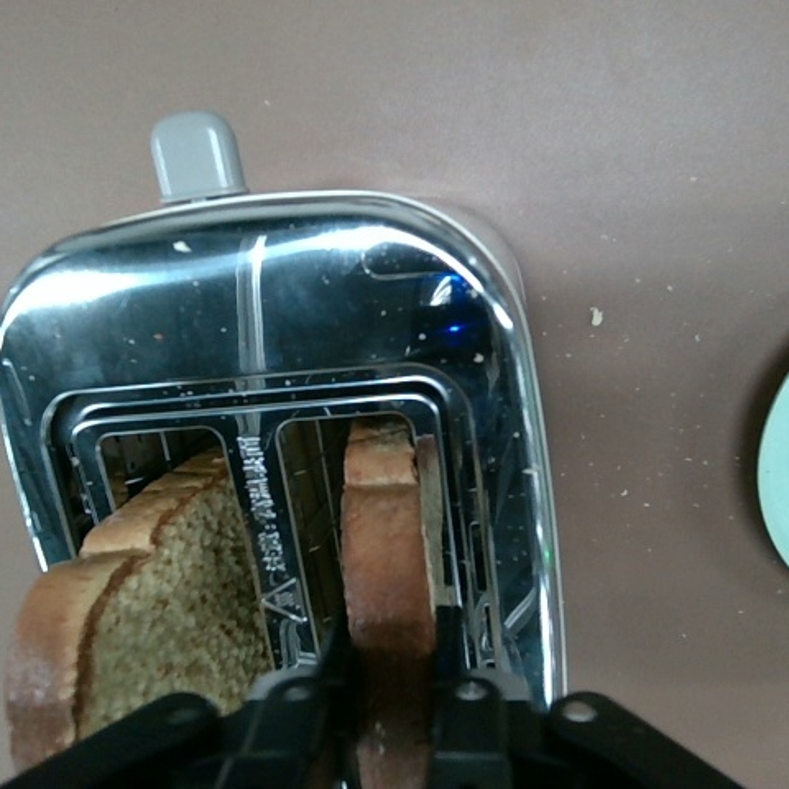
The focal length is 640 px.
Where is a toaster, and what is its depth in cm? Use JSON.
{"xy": [239, 321], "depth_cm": 15.7}
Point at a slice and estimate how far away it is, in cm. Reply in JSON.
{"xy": [132, 623], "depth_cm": 15.9}
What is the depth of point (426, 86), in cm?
30.8
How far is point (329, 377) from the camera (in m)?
0.159
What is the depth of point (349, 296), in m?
0.154
